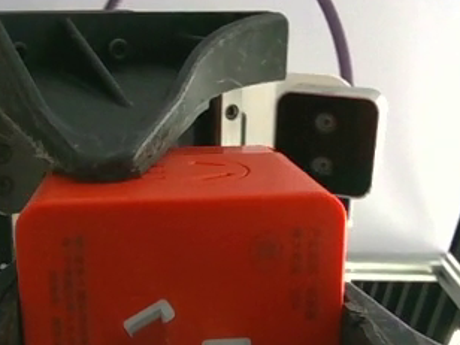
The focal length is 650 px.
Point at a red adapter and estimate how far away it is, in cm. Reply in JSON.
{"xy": [178, 262], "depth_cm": 11.5}
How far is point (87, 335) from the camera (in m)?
0.115
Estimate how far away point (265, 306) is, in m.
0.118
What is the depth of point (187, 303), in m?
0.117
